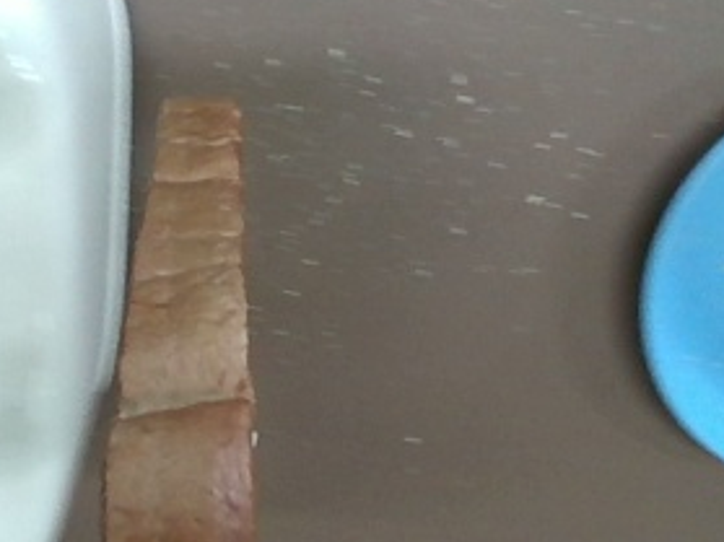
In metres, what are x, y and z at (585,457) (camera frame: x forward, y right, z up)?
(0.506, 0.105, -0.088)

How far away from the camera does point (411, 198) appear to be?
0.448 m

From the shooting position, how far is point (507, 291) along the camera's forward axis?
18.51 inches

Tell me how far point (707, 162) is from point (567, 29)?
8.0 centimetres

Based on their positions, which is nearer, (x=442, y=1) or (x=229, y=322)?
(x=229, y=322)

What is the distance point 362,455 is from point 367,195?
12.8cm

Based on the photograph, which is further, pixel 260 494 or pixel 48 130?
pixel 260 494

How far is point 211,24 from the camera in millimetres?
409

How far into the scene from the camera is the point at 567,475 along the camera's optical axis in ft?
1.667

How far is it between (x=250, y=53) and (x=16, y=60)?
175mm

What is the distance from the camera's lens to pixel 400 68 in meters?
0.427

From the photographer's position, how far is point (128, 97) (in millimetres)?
407

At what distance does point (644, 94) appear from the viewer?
1.465 feet

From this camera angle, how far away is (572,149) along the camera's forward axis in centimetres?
45.0

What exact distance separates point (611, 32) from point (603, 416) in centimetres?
18.2

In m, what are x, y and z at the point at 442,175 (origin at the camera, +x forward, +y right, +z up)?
(0.446, 0.035, 0.043)

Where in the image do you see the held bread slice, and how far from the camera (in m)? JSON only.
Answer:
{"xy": [182, 405], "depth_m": 0.133}

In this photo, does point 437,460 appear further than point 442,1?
Yes
